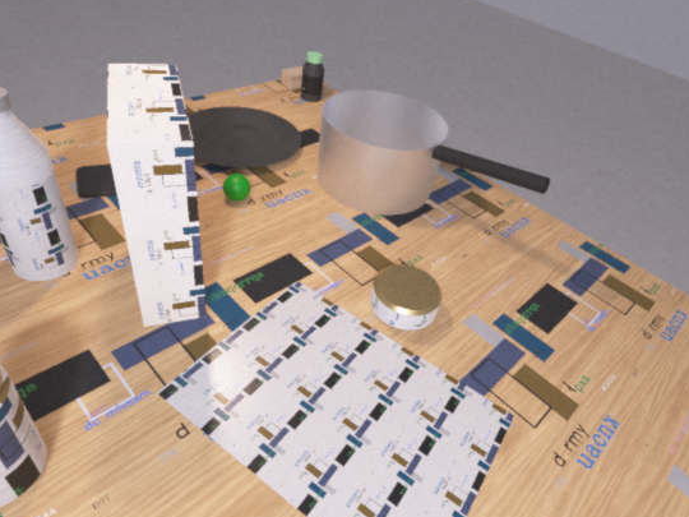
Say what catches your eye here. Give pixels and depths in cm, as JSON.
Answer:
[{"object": "can", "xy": [405, 298], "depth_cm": 57.0}, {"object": "plate", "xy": [243, 137], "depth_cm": 85.9}, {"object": "box", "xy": [156, 189], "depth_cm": 43.0}, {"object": "pot", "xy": [393, 170], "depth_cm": 69.3}]

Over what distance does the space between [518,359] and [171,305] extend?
39.8 centimetres

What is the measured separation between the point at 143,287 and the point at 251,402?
0.520 ft

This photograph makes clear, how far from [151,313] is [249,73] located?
2.435m

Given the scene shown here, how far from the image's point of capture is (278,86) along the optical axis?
3.447 feet

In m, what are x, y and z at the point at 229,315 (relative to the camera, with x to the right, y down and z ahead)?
(-0.131, 0.065, 0.562)

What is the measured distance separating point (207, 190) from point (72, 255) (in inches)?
8.48

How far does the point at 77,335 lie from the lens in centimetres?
51.8

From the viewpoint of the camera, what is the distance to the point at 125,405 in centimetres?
46.7

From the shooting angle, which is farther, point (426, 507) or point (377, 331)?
point (377, 331)

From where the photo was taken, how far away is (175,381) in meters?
0.491

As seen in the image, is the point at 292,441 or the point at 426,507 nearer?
the point at 426,507

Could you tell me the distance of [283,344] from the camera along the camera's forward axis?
54.1cm

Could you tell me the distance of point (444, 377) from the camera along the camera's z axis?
53.5 centimetres

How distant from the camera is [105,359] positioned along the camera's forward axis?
0.500 meters

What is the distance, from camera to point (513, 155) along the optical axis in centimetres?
239.3

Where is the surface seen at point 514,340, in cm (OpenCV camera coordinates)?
(21.0, 10.0, 58.9)

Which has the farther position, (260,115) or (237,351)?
(260,115)
